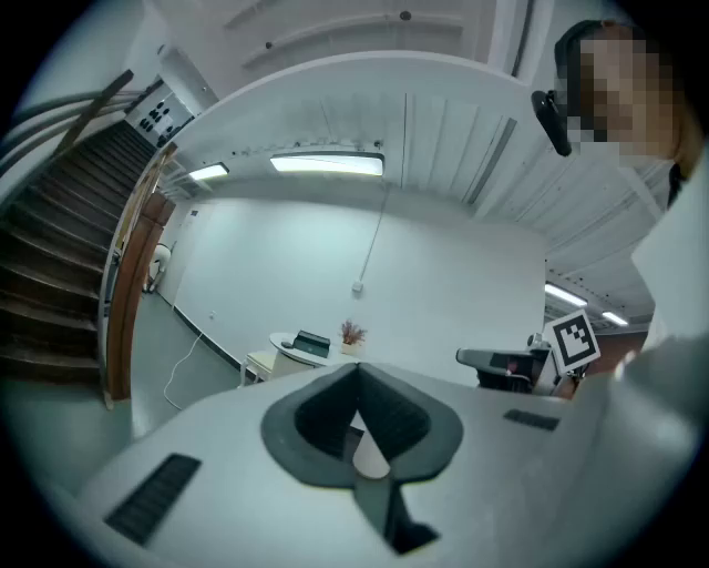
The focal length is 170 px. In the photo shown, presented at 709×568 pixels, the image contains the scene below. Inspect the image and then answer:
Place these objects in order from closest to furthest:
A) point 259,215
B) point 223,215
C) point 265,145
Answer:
point 265,145, point 259,215, point 223,215

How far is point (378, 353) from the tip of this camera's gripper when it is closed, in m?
1.366

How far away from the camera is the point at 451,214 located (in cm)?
153.9

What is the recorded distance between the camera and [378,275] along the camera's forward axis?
1.517 m

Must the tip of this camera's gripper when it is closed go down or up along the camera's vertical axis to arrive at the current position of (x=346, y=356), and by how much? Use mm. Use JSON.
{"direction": "down", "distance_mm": 500}

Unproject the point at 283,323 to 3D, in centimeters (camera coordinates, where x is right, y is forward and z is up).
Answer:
(-70.9, 156.2, -40.9)

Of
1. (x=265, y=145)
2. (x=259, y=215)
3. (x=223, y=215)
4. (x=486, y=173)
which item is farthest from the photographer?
(x=223, y=215)

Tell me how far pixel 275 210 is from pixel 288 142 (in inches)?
33.15

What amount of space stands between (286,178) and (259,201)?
20.05 inches

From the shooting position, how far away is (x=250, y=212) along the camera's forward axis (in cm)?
204.6

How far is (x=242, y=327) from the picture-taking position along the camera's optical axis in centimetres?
163.5

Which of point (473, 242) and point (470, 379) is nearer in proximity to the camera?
point (470, 379)

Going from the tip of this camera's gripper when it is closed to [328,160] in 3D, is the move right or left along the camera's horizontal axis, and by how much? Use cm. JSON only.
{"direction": "left", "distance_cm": 22.8}

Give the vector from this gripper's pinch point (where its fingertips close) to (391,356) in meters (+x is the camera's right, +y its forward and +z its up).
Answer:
(0.305, 1.210, -0.573)

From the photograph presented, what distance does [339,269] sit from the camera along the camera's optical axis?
1.599 m

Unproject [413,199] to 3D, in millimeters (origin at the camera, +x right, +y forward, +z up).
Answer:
(646, 1655, 906)

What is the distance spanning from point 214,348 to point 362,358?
1.839m

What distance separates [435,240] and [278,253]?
1665 mm

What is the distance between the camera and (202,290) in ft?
6.216

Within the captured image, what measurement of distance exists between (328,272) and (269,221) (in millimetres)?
1111

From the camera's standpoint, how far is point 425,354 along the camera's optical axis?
1.275 meters

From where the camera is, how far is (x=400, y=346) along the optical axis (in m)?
1.330

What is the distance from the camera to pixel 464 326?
1268mm

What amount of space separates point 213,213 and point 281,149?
70.09 inches

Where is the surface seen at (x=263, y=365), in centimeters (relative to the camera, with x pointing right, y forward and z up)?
(-75.5, 119.9, -68.9)

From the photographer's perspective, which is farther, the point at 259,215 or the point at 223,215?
the point at 223,215

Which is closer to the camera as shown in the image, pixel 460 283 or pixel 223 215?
pixel 460 283
